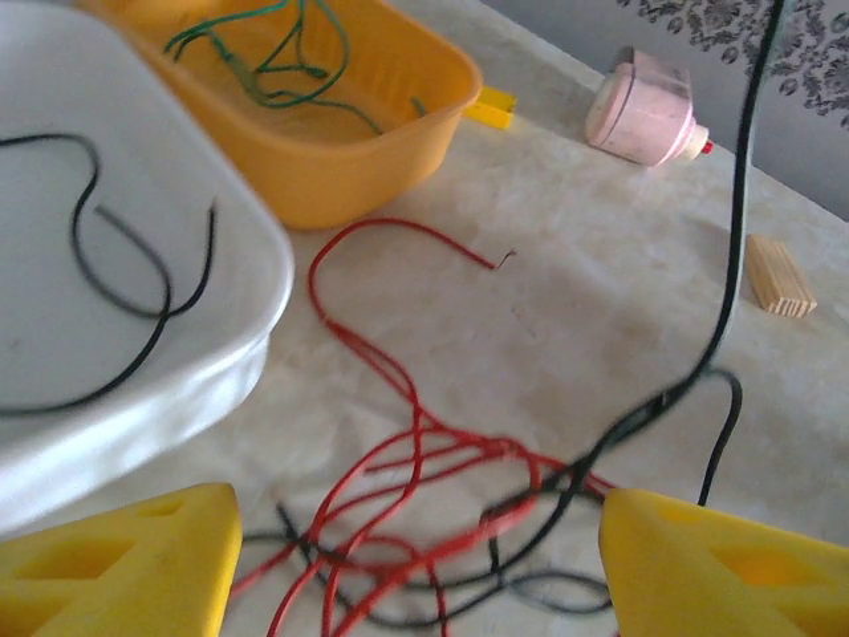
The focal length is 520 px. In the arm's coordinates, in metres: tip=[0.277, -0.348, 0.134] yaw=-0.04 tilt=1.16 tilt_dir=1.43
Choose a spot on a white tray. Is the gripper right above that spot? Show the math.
White tray: at (252, 345)
Where the gripper would land: (340, 628)
Error right in the image ≈ -0.044 m
Error up in the image ≈ 0.070 m
Image right, in the arm's axes = (cos(yaw), sin(yaw)) = (cos(-0.04), sin(-0.04)) = (0.999, -0.040)
Image up, in the arm's axes = (-sin(yaw), cos(yaw)) = (0.040, 0.999)
Move = error right · image right + error up · image up = -0.044 · (0.999, -0.040) + 0.070 · (0.040, 0.999) = (-0.041, 0.072) m
New position = tip + move = (0.277, -0.348) + (-0.041, 0.072) = (0.236, -0.276) m
Length of the move = √((-0.041)² + 0.072²) = 0.083 m
Lined up (within 0.02 m)? 0.083 ≥ 0.02, so no
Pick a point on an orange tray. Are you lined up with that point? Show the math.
Orange tray: at (372, 166)
Where the gripper would land: (340, 628)
Error right in the image ≈ -0.011 m, ignoring height (the point only appears right of the landing spot because of the viewpoint)
Error up in the image ≈ 0.194 m
Image right, in the arm's axes = (cos(yaw), sin(yaw)) = (cos(-0.04), sin(-0.04)) = (0.999, -0.040)
Image up, in the arm's axes = (-sin(yaw), cos(yaw)) = (0.040, 0.999)
Move = error right · image right + error up · image up = -0.011 · (0.999, -0.040) + 0.194 · (0.040, 0.999) = (-0.003, 0.194) m
New position = tip + move = (0.277, -0.348) + (-0.003, 0.194) = (0.274, -0.154) m
Length of the move = √((-0.003)² + 0.194²) = 0.194 m
Lined up (within 0.02 m)? 0.194 ≥ 0.02, so no
